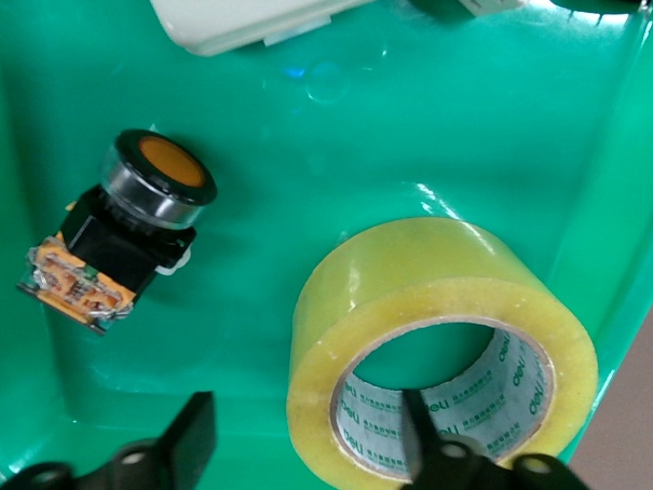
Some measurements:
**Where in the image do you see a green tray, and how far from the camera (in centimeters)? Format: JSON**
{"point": [342, 135], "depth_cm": 15}

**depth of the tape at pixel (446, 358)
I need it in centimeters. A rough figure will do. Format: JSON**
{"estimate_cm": 20}

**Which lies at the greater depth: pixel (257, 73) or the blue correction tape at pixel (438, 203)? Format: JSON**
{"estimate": null}

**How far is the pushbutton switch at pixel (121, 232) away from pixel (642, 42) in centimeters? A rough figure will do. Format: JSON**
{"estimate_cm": 19}

